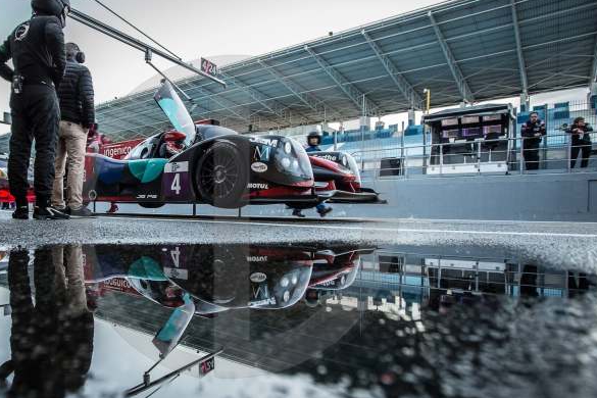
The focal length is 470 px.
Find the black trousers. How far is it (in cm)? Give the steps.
Pixel: (29, 132)
Endpoints: (26, 204), (37, 85)
Size in pixels = √((37 − 26)² + (204 − 85)²) = 120 px
Real size ≈ 101.2 cm
Distance from the camera = focal length × real size / size in pixels = 470 × 101.2 / 120 = 396.4 cm
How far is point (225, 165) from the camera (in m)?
5.122
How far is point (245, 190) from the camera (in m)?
4.880
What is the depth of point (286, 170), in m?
4.788
